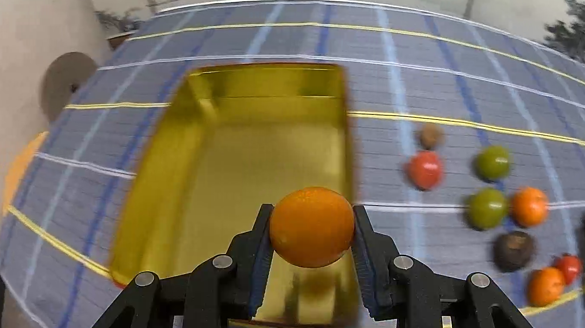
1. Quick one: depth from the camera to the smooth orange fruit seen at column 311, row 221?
Approx. 9.6 cm.
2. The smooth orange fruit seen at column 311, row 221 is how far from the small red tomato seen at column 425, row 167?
Approx. 15.0 cm.
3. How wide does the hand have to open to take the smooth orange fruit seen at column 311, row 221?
Approx. 3.3 cm.
